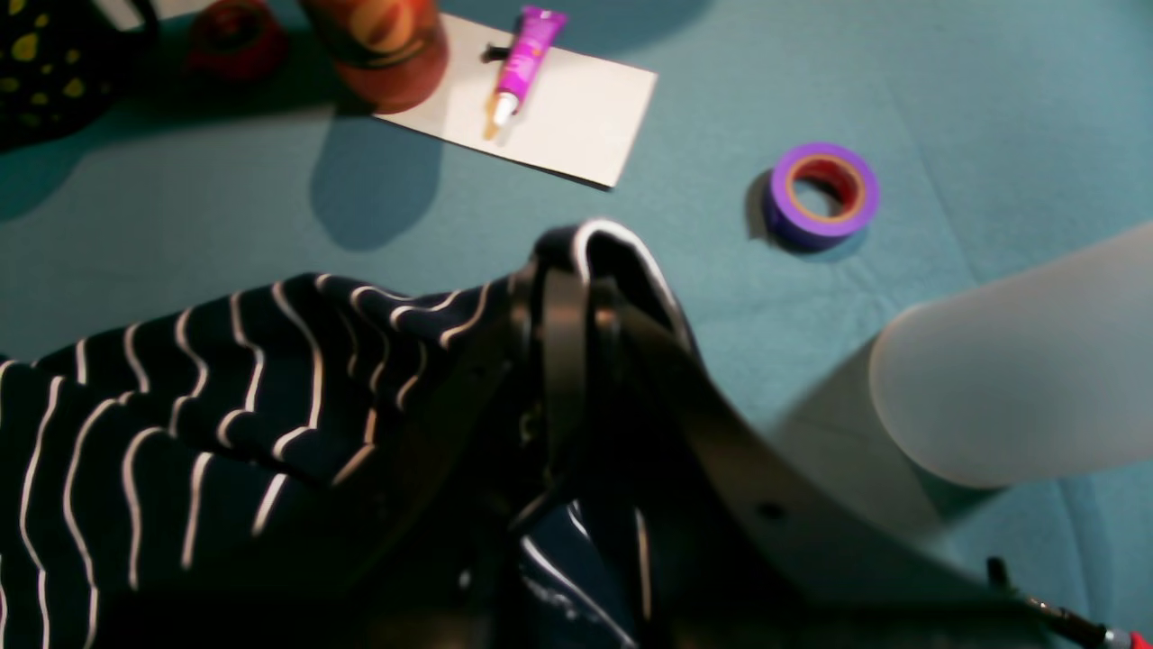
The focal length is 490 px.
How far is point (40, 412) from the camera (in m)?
0.21
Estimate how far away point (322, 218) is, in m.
0.24
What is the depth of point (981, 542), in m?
0.20
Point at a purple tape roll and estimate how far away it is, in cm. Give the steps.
Pixel: (822, 163)
Edges: (771, 180), (874, 213)
Span in the image = sqrt((874 - 771)^2 + (213 - 180)^2) = 108 px
Actual span: about 4.9 cm
Depth = focal length * actual span / span in the image = 490 * 4.9 / 108 = 22.2 cm
